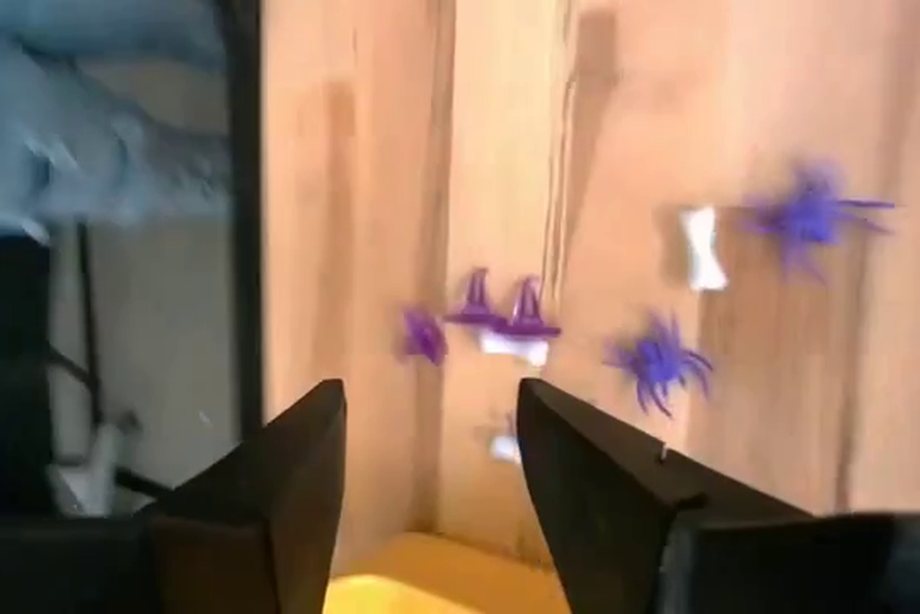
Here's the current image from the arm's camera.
Q: how much to move the arm left or right and up or down so it lines up with the small white bone at (707, 278)
(A) 3.5 inches right, 0.2 inches up
(B) 3.5 inches left, 0.2 inches up
A: A
Q: How big is the sideways gap from the hand to the spider at (658, 359), and which way?
(A) 3.1 inches right
(B) 3.1 inches left
A: A
Q: How far forward is the small white bone at (707, 278), measured from the fingertips along where the gripper points?
(A) 2.6 inches
(B) 1.4 inches
(C) 4.7 inches
(D) 0.8 inches
A: A
